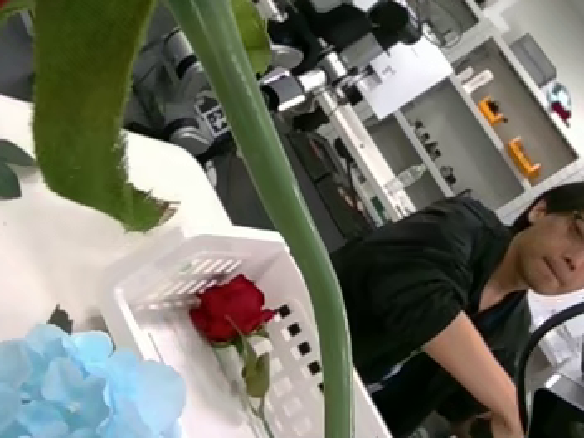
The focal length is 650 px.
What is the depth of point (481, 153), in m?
5.68
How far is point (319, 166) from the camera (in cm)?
521.3
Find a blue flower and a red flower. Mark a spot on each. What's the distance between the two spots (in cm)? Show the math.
Blue flower: at (88, 425), depth: about 33.8 cm
Red flower: at (238, 307), depth: about 71.2 cm
Gap in the image plane: about 3.9 cm
Depth gap = 71.2 - 33.8 = 37.4 cm
Straight-line distance = sqrt(gap in the image plane^2 + depth gap^2) = sqrt(3.9^2 + 37.4^2) = 37.6 cm
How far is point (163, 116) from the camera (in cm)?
238.1
